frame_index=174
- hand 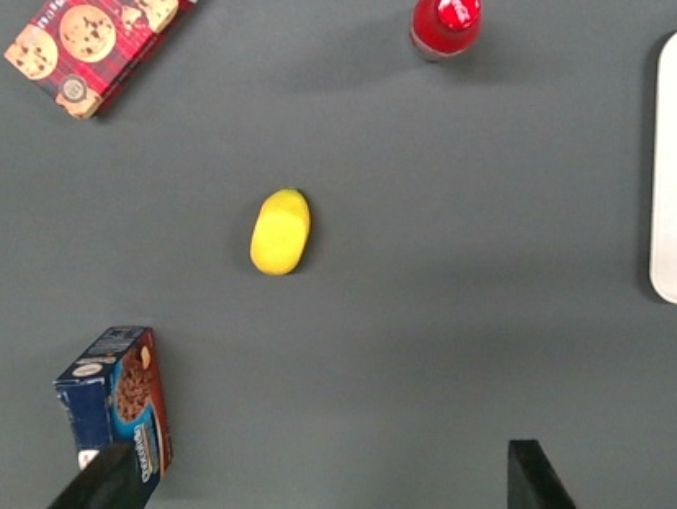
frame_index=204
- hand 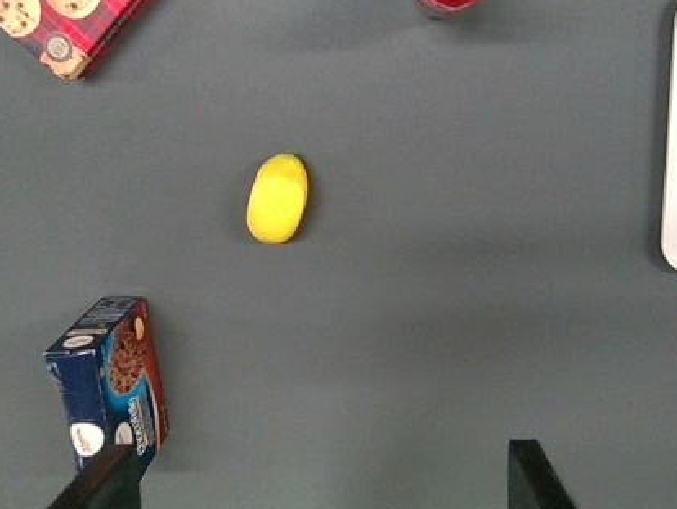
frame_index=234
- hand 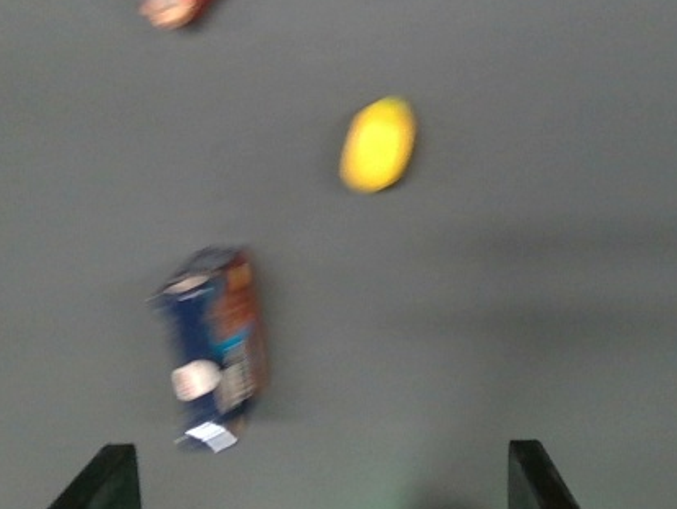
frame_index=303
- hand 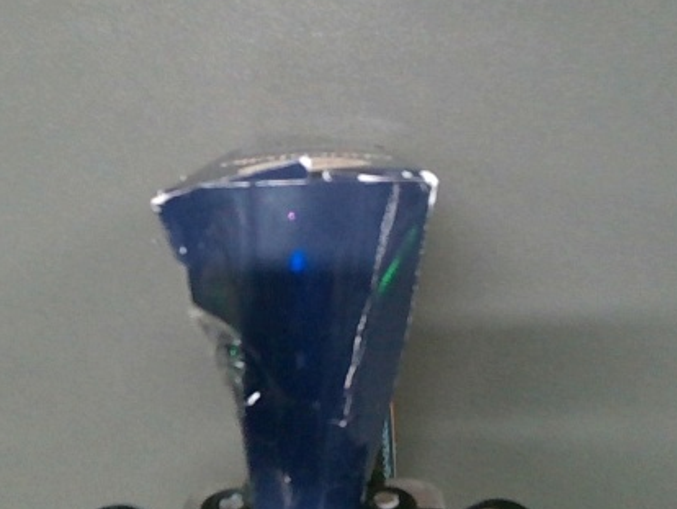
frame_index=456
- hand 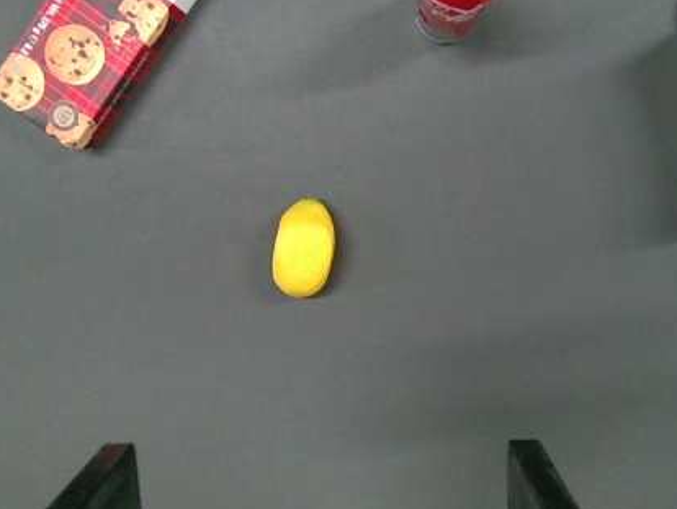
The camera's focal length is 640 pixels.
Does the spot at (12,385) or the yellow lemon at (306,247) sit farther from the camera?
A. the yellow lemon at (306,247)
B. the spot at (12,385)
B. the spot at (12,385)
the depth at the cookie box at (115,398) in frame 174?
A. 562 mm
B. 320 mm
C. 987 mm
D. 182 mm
A. 562 mm
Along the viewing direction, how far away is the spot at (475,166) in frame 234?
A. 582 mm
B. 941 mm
A. 582 mm
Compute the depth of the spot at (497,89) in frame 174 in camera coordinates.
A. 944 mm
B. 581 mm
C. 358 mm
B. 581 mm
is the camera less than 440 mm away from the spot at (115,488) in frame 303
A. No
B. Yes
B. Yes
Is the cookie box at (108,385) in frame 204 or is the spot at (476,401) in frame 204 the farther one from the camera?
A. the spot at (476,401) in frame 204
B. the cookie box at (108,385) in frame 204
A. the spot at (476,401) in frame 204
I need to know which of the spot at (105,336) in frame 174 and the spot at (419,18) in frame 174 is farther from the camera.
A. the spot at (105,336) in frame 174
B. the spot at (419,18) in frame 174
A. the spot at (105,336) in frame 174
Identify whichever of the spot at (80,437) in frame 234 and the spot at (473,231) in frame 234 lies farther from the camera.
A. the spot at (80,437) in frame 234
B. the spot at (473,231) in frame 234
A. the spot at (80,437) in frame 234
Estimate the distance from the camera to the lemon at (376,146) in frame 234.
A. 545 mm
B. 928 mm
A. 545 mm
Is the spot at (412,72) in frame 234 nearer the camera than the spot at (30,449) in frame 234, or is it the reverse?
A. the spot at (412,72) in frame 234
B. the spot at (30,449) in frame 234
A. the spot at (412,72) in frame 234
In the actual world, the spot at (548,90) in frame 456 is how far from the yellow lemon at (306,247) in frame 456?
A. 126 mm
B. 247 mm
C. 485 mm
B. 247 mm
